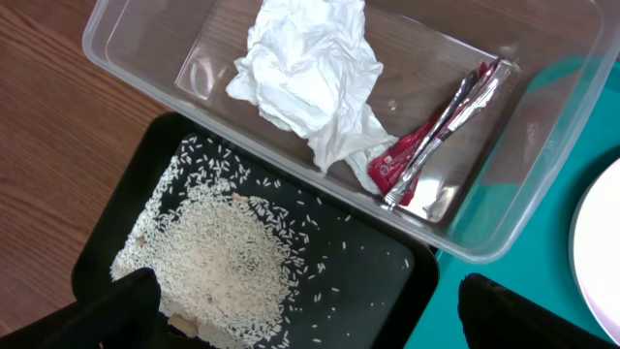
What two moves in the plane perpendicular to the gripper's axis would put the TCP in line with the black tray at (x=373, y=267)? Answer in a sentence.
Aligning the claw with the black tray at (x=373, y=267) in the gripper's own frame takes 56mm right and 124mm down.
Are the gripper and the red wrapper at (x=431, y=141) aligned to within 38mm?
No
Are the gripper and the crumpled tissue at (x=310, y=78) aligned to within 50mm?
Yes
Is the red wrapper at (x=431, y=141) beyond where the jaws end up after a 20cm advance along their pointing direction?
No
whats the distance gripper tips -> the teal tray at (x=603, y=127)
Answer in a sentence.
The teal tray at (x=603, y=127) is located 305mm from the end effector's fingertips.
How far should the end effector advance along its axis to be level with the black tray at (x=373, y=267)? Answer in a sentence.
The approach depth from the fingertips to the black tray at (x=373, y=267) is about 145mm.
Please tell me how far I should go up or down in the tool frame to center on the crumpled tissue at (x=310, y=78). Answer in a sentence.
For the arm to point straight at the crumpled tissue at (x=310, y=78), its up/down shift in the gripper's own frame is 29mm up.
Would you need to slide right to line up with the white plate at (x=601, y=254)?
Yes
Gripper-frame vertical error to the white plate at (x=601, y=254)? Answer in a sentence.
The gripper's vertical error to the white plate at (x=601, y=254), expressed in its own frame, is 92mm down.
